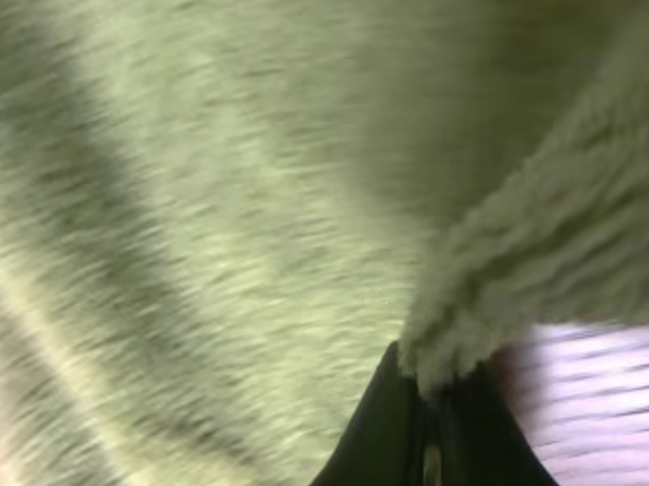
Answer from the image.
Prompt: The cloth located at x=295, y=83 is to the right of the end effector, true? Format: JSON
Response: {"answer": false}

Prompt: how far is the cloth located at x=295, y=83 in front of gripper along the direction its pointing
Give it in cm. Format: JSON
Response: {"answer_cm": 2.9}

